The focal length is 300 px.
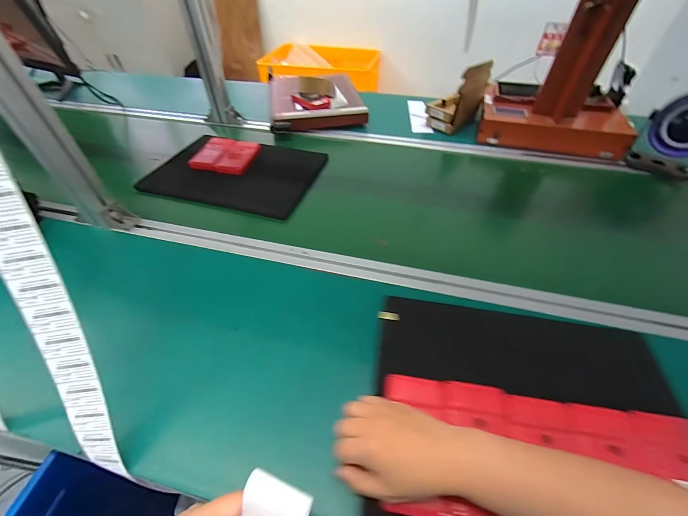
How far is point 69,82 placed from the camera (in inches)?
38.49

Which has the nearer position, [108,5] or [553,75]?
[553,75]

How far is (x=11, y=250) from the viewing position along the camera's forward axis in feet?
0.80

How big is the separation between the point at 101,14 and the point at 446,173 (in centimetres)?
210.2

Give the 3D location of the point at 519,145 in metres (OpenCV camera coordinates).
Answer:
(0.419, -0.270, 0.725)

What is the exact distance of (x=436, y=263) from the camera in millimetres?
1088

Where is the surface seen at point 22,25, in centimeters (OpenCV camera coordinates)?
(-83.8, -60.4, 78.9)

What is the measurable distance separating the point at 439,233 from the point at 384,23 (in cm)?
140.6

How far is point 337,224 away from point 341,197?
0.316 feet

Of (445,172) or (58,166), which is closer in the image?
(58,166)

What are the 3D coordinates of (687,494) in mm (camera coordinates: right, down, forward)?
(231, 159, 204)

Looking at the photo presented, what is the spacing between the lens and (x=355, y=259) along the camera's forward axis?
49.2 cm

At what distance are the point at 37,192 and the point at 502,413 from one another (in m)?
0.81

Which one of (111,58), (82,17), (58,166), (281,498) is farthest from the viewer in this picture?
(111,58)

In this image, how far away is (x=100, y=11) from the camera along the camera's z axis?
64.95 inches

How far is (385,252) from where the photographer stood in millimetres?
1090

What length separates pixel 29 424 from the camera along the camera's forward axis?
13.29 inches

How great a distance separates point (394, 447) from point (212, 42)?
0.72m

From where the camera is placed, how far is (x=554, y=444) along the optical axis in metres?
0.30

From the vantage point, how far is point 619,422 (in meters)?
0.31

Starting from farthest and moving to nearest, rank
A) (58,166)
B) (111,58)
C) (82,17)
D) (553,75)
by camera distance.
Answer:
(111,58)
(82,17)
(553,75)
(58,166)

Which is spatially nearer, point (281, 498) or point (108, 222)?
point (281, 498)

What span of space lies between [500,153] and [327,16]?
159.2 cm
